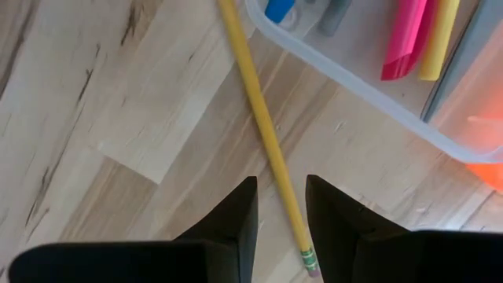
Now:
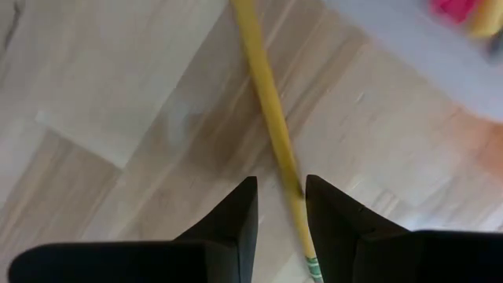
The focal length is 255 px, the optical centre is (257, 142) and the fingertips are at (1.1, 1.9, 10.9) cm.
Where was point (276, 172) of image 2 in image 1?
[274, 185]
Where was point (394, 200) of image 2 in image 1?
[370, 205]
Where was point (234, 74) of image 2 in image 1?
[241, 112]
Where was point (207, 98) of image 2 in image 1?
[220, 130]
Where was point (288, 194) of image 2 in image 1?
[284, 203]
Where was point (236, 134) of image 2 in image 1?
[243, 156]
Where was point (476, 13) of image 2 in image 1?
[420, 65]
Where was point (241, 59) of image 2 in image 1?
[245, 101]
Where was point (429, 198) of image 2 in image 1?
[399, 204]
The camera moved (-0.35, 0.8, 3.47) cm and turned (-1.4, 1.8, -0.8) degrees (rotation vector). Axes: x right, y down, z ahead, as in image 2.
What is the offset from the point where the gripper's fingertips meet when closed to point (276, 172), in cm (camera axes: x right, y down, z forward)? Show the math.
Same point in image 1: (274, 185)
Lens distortion: small
With the camera's turn undone = (274, 185) rotated by (1.4, -1.8, 0.8) degrees = (265, 179)
Parallax in x = 265 - 276 = -11 px
Pixels from centre = 265 - 257 = 8 px
Depth = (focal length * move right - pixels from centre * move ahead) / parallax = (255 * (-0.35) - 8 * 3.47) / (-11) = (-89.25 - 27.76) / (-11) = -117.01 / (-11) = 10.6 cm
Right of the camera = (x - centre x) * depth / focal length = (276 - 257) * 10.6 / 255 = 0.8 cm
Down from the camera = (y - centre y) * depth / focal length = (172 - 142) * 10.6 / 255 = 1.2 cm
Offset = (right, down, depth) - fingertips = (0.8, 1.2, 10.6) - (1.1, 1.9, 10.9) = (-0.3, -0.7, -0.3) cm
Would the fingertips close on that exact spot? yes
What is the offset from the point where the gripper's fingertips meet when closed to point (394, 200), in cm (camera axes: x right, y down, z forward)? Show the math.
Same point in image 1: (370, 205)
Lens distortion: small
With the camera's turn undone = (370, 205) rotated by (1.4, -1.8, 0.8) degrees = (359, 199)
Parallax in x = 359 - 394 = -35 px
Pixels from centre = 359 - 257 = 102 px
Depth = (focal length * move right - pixels from centre * move ahead) / parallax = (255 * (-0.35) - 102 * 3.47) / (-35) = (-89.25 - 353.94) / (-35) = -443.19 / (-35) = 12.7 cm
Right of the camera = (x - centre x) * depth / focal length = (394 - 257) * 12.7 / 255 = 6.8 cm
Down from the camera = (y - centre y) * depth / focal length = (200 - 142) * 12.7 / 255 = 2.9 cm
Offset = (right, down, depth) - fingertips = (6.8, 2.9, 12.7) - (1.1, 1.9, 10.9) = (5.7, 1.0, 1.8) cm
Would the fingertips close on that exact spot? no
